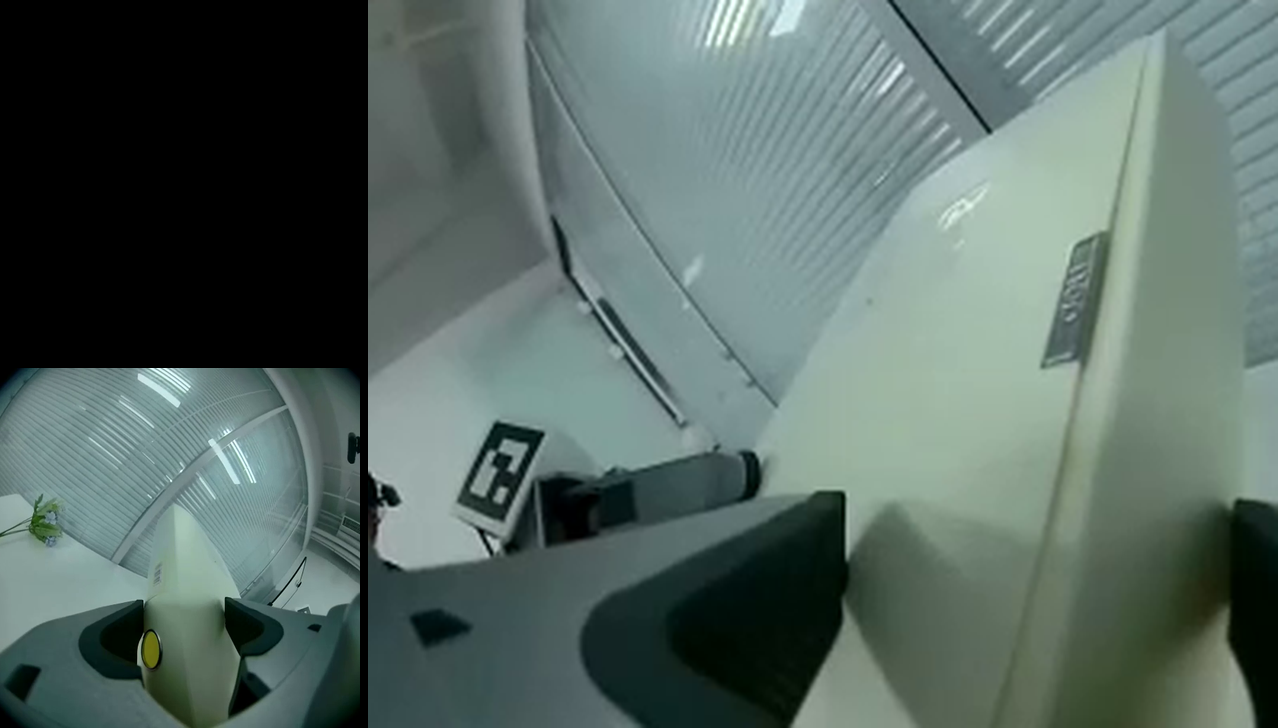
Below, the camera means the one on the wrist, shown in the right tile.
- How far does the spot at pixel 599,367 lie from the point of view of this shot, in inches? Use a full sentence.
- Seen from the camera, the spot at pixel 599,367 lies at a depth of 127.6 in.
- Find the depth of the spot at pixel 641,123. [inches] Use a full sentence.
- From the lens, the spot at pixel 641,123 is about 40.8 in away.
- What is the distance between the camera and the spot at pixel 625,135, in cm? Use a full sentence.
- The spot at pixel 625,135 has a depth from the camera of 114.5 cm.
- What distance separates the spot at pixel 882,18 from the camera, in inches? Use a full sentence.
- The camera is separated from the spot at pixel 882,18 by 16.3 in.
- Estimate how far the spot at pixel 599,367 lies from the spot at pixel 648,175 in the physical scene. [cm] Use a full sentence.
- The actual distance between the spot at pixel 648,175 and the spot at pixel 599,367 is close to 234.8 cm.
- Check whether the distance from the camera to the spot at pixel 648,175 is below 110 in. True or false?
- true
